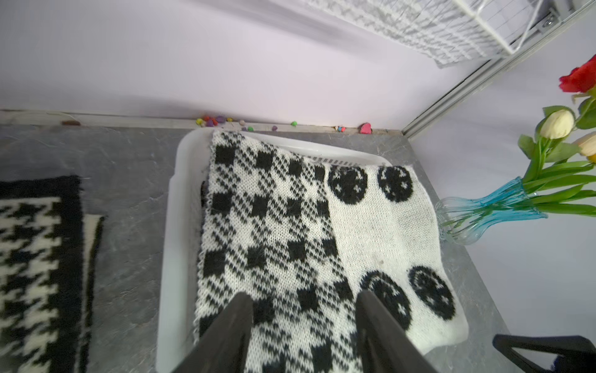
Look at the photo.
Along the tool axis, the basket at pixel (185, 214) sits beyond the tool tip by 3.9 inches.
The arm's lateral step to align the jaws with the basket at pixel (185, 214) is 4.2 inches to the left.
